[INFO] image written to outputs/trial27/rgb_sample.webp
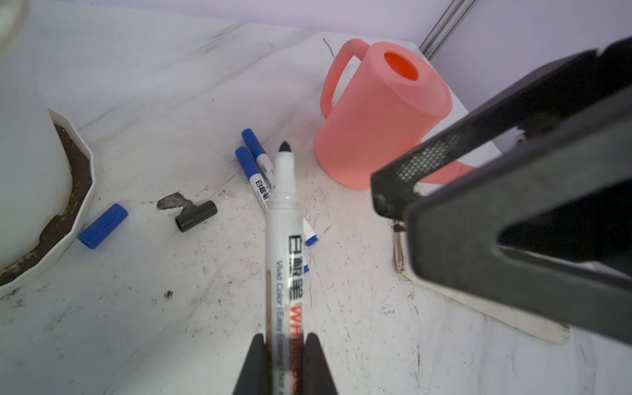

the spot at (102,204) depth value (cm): 19.9
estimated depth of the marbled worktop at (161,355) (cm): 17.2
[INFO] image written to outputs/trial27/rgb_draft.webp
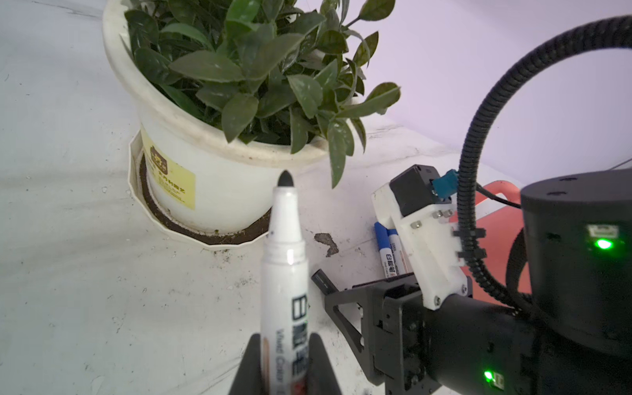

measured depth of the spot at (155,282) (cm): 20.4
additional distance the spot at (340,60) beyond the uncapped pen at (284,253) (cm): 8.8
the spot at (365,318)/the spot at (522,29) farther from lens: spot at (522,29)
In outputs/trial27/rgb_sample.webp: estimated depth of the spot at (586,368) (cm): 35.0
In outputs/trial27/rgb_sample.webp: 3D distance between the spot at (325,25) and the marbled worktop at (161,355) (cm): 51.9
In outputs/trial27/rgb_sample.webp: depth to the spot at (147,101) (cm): 26.1
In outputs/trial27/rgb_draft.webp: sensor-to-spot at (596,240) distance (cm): 11.7
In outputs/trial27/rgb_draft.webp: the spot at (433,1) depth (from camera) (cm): 37.4
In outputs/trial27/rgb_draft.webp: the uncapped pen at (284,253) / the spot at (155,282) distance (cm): 19.1
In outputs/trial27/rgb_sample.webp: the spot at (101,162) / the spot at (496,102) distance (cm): 27.5
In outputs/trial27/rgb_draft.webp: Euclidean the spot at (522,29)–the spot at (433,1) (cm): 13.7
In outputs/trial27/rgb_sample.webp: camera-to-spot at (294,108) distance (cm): 35.5
